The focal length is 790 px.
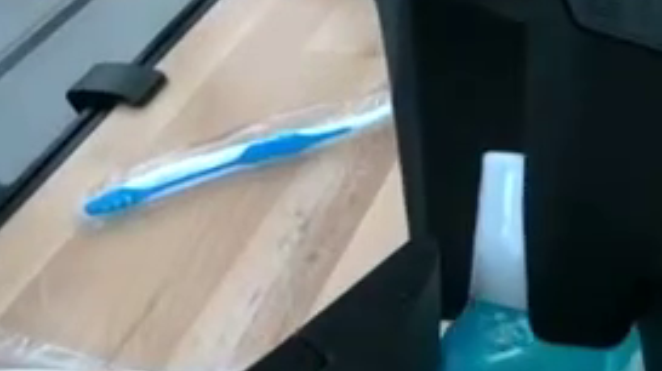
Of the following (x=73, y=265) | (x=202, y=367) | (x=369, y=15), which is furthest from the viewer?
(x=369, y=15)

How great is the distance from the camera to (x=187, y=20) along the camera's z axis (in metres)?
0.516

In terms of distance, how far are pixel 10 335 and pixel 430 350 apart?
312 millimetres

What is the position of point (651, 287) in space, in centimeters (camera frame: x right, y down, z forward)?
(3.9, 1.2, 9.1)

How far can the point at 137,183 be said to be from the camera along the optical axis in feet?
1.302

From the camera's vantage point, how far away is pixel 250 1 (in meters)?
0.510

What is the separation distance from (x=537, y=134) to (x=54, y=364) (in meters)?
0.300

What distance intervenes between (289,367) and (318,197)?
29.4 cm

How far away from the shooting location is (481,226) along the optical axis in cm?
10.1

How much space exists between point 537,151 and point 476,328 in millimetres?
25

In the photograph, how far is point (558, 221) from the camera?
8.5cm

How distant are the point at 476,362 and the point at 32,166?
39.7cm

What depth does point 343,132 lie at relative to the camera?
0.385 meters

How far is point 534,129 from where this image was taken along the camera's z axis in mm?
86

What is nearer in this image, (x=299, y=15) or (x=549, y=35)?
(x=549, y=35)

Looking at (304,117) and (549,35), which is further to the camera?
(304,117)

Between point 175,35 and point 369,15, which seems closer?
point 369,15

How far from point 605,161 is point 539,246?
0.012m

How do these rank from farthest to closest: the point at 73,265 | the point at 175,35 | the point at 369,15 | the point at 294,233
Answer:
the point at 175,35 > the point at 369,15 > the point at 73,265 > the point at 294,233

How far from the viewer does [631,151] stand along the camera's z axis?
0.084 m

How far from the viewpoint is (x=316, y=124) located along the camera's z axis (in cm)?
38.9

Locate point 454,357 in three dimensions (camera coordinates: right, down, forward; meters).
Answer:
(0.016, 0.021, 0.097)

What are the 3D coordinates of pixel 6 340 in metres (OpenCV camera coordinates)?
(-0.135, 0.065, 0.362)
